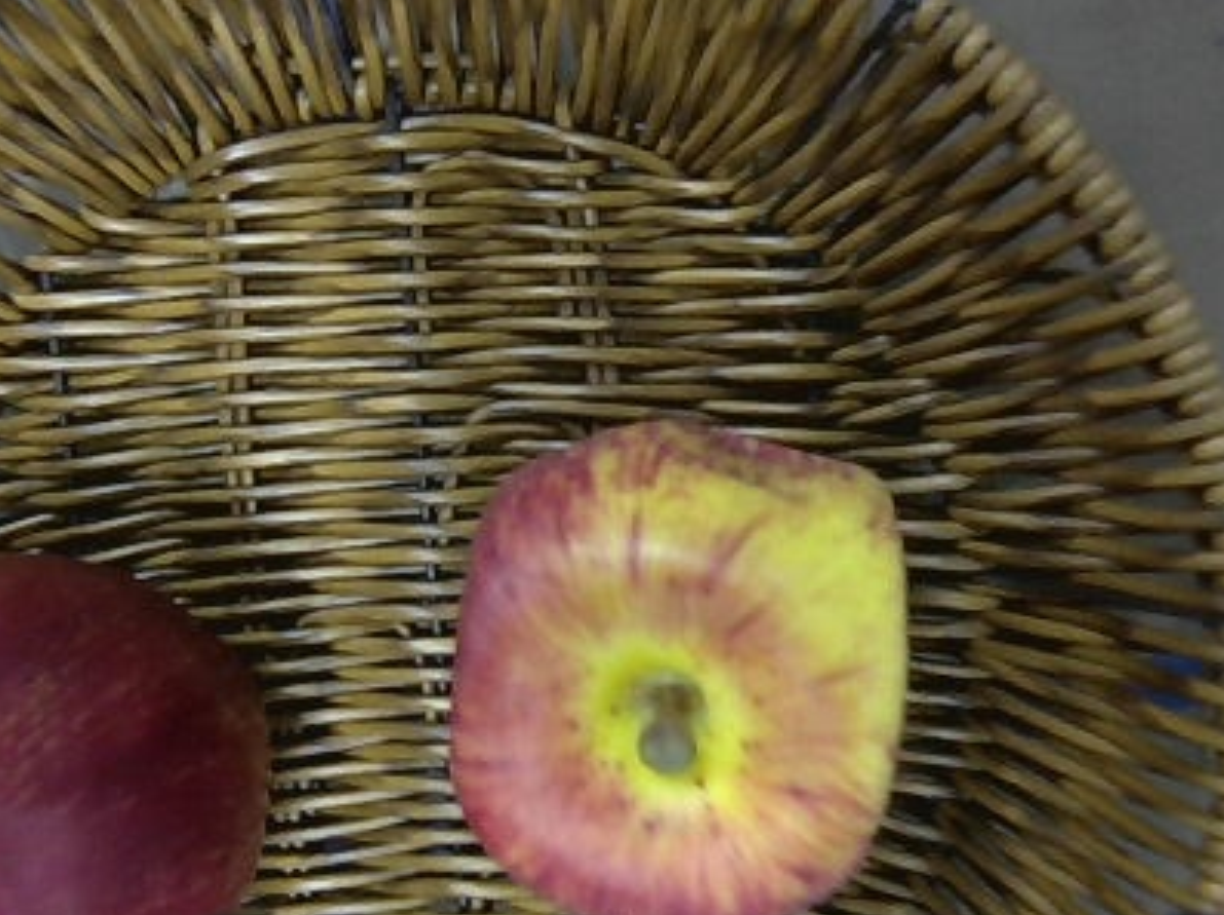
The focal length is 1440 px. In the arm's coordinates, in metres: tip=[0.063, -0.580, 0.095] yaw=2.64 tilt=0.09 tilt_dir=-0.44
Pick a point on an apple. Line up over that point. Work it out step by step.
Apple: at (679, 657)
Going straight down, the gripper lands at: (697, 765)
Gap right in the image: about -0.003 m
Gap up in the image: about 0.013 m
Image right, in the arm's axes = (cos(yaw), sin(yaw)) = (cos(2.64), sin(2.64)) = (-0.877, 0.481)
Image up, in the arm's axes = (-sin(yaw), cos(yaw)) = (-0.481, -0.877)
Move = gap right * image right + gap up * image up = -0.003 * (-0.877, 0.481) + 0.013 * (-0.481, -0.877) = (-0.004, -0.013) m
Goal = tip + move = (0.063, -0.580) + (-0.004, -0.013) = (0.059, -0.593) m
Length of the move = sqrt((-0.004)^2 + (-0.013)^2) = 0.014 m
Lined up before the move (within 0.02 m)? 0.014 < 0.02, so yes
